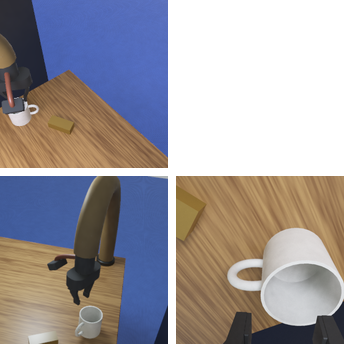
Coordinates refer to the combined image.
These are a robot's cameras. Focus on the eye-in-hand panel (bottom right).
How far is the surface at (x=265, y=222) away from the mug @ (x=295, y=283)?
0.090 metres
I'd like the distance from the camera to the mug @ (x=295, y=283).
0.262 metres
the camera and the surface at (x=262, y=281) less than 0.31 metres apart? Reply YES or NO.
YES
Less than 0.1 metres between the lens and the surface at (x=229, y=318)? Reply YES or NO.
NO
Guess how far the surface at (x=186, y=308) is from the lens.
0.300 metres
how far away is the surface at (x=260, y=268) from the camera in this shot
0.260 metres
